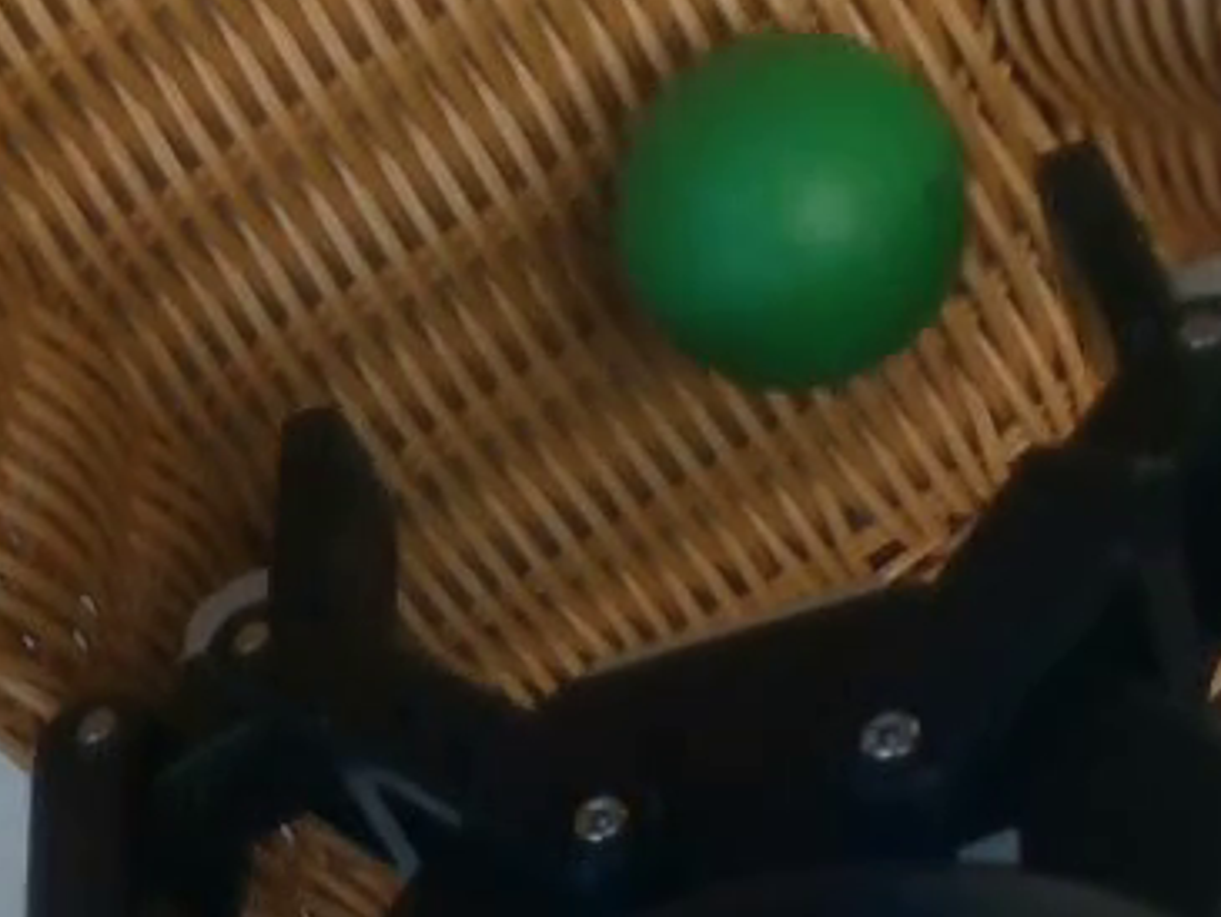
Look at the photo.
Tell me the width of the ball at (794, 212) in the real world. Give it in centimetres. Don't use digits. Four centimetres
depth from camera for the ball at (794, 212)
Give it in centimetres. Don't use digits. Twenty-five centimetres
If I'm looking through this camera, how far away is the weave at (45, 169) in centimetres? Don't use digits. Twenty-seven centimetres
